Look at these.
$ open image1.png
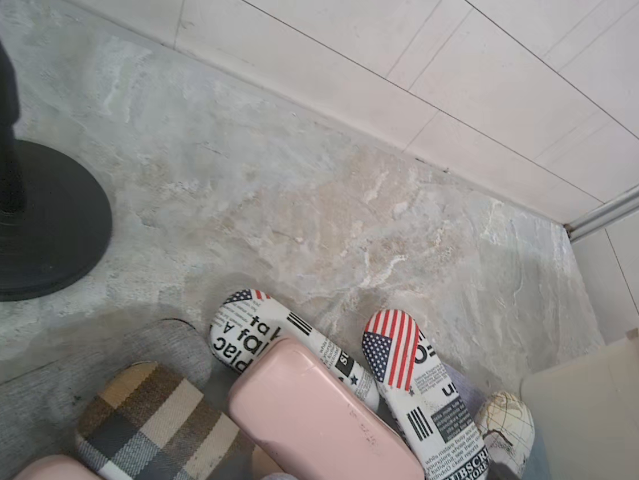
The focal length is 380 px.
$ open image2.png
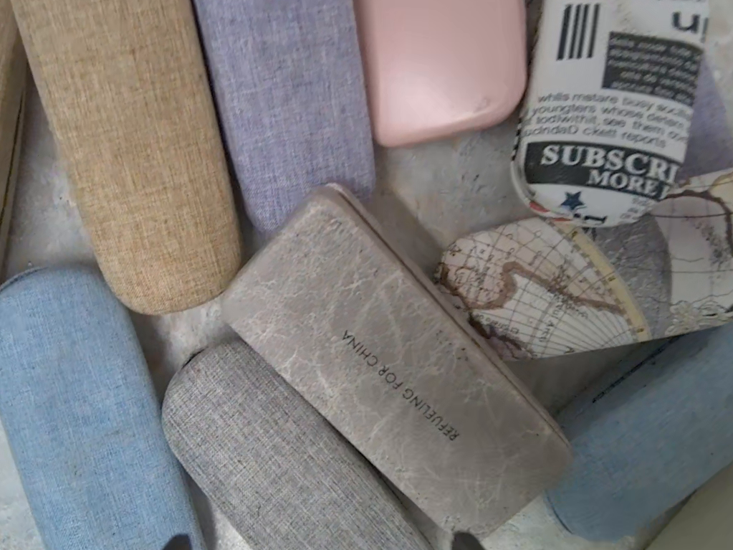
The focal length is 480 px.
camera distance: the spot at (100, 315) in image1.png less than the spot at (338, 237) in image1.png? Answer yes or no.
Yes
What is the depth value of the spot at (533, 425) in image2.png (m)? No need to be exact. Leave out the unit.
0.22
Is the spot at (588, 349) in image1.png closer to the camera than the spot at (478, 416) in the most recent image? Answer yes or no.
No
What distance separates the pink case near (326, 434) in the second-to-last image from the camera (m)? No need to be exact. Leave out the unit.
0.28
